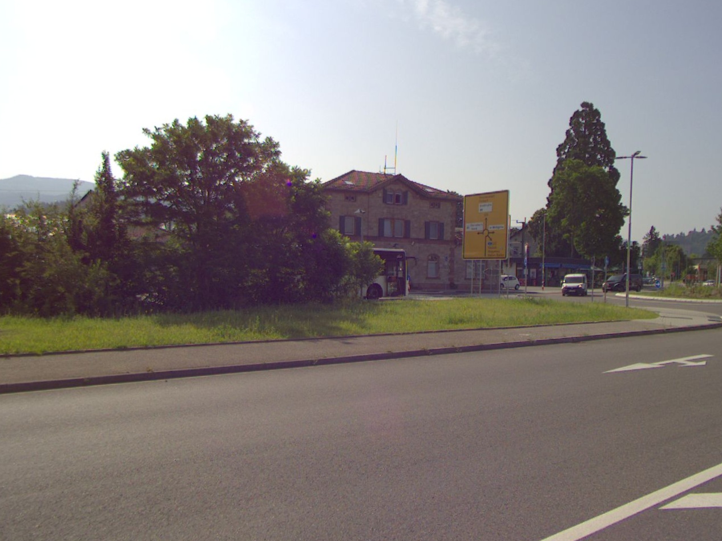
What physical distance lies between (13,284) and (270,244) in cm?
893

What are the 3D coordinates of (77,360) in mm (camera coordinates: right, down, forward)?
(-4648, 1413, 9010)

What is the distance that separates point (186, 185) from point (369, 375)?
12321mm

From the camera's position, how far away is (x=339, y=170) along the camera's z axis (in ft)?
177

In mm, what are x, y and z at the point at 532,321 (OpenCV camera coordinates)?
(5626, 1601, 18626)

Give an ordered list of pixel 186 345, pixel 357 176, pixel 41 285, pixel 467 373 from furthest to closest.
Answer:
pixel 357 176
pixel 41 285
pixel 186 345
pixel 467 373

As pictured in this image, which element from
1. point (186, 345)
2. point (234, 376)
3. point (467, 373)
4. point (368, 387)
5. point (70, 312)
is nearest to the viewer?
point (368, 387)

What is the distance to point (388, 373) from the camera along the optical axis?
9125mm

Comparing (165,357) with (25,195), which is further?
(25,195)

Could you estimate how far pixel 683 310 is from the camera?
89.0 feet

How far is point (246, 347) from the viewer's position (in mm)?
10830

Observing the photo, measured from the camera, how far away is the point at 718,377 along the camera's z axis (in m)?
9.39

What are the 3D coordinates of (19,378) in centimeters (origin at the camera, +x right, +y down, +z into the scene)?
(-480, 146, 768)

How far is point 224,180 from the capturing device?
63.5 ft

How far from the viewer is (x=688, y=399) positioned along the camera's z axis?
756 cm

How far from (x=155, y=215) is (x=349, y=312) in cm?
762

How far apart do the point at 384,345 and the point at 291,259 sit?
10.8 metres

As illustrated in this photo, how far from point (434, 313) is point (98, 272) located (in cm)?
989

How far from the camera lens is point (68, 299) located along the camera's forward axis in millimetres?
14298

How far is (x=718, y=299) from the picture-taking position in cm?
3707

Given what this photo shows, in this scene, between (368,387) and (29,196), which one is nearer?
(368,387)

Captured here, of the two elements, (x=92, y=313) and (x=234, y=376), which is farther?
(x=92, y=313)

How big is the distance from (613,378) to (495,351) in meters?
3.55
